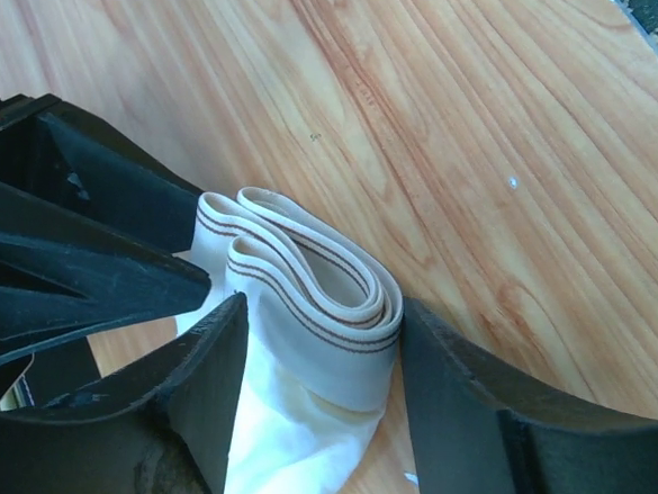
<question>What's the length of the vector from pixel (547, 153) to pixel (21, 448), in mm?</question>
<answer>117 millimeters</answer>
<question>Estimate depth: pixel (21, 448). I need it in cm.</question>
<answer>4.0 centimeters</answer>
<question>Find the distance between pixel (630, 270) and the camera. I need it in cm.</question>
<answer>10.9 centimeters</answer>
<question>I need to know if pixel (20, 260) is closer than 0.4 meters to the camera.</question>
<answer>yes</answer>
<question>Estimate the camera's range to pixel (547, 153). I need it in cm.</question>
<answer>11.8 centimeters</answer>
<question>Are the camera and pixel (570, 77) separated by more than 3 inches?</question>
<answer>yes</answer>
